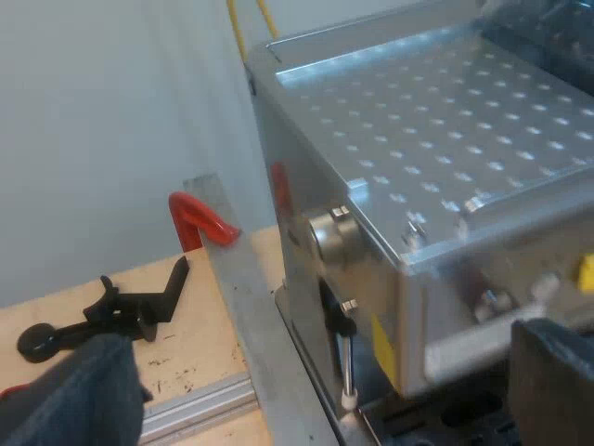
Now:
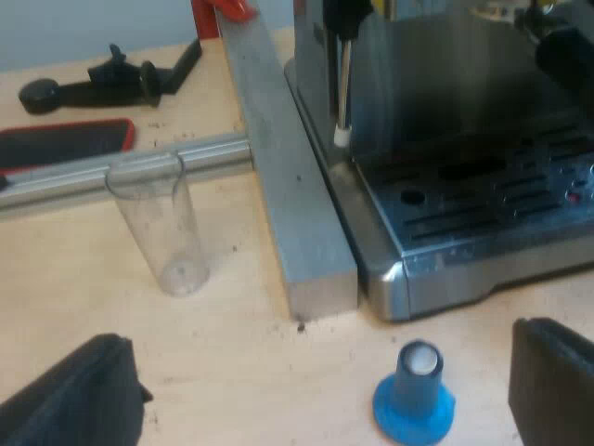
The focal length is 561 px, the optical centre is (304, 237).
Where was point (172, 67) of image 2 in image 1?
[163, 291]
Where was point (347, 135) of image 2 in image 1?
[353, 400]
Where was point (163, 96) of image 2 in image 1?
[159, 325]
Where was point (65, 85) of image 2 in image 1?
[62, 328]
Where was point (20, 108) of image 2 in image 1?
[19, 356]
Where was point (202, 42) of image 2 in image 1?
[188, 255]
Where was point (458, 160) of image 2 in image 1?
[457, 400]
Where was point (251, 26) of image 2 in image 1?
[235, 248]
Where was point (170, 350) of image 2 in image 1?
out of view
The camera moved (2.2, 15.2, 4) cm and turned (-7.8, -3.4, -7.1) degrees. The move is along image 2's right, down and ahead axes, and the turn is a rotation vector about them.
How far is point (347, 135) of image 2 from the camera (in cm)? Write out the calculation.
In image 1: (353, 400)
Lens distortion: small
With the camera's turn undone = (353, 400) rotated by (7.8, 3.4, 7.1) degrees = (369, 327)
Disparity in y = 327 - 135 = 192 px
Pixels from centre = 327 - 237 = 90 px
Depth = (focal length * move down - pixels from centre * move ahead) / disparity = (561 * 15.2 - 90 * 4) / 192 = (8527.2 - 360) / 192 = 8167.2 / 192 = 42.5 cm
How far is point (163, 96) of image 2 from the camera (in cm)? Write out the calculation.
In image 1: (159, 325)
Lens distortion: small
With the camera's turn undone = (159, 325) rotated by (7.8, 3.4, 7.1) degrees = (190, 231)
Disparity in y = 231 - 96 = 135 px
Pixels from centre = 231 - 237 = -6 px
Depth = (focal length * move down - pixels from centre * move ahead) / disparity = (561 * 15.2 - (-6) * 4) / 135 = (8527.2 - (-24)) / 135 = 8551.2 / 135 = 63.3 cm
